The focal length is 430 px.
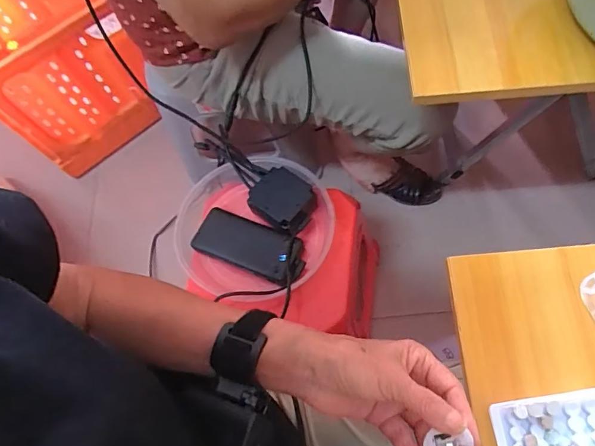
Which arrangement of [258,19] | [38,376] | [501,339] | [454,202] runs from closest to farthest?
[38,376]
[501,339]
[258,19]
[454,202]

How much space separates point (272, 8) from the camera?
0.531 metres

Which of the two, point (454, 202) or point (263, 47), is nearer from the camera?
point (263, 47)

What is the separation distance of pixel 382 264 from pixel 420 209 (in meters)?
0.167

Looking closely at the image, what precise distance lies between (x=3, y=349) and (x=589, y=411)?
0.372 meters

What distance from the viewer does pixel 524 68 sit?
0.670 meters

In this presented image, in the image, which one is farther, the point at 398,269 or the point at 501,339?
the point at 398,269

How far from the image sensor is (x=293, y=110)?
67.8cm

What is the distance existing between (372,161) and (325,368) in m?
0.711

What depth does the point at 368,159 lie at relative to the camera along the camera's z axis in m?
0.936

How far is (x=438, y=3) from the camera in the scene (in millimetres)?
698

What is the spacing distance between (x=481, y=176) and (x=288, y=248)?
531mm

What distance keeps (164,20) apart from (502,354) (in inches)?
23.06

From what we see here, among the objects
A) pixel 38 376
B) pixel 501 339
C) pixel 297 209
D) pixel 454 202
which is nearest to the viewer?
pixel 38 376

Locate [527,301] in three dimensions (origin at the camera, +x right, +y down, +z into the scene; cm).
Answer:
(20.3, 6.9, 34.4)

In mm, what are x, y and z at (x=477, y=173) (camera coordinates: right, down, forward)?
(409, -112, 922)

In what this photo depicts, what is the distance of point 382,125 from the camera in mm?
616

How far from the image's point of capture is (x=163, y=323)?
33.1 centimetres

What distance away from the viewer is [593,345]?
317 mm

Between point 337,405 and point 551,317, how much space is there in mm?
202

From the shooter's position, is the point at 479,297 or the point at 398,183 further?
the point at 398,183

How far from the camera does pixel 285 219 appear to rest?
0.629 metres

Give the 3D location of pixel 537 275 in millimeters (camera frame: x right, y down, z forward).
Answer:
(214, 46, 348)
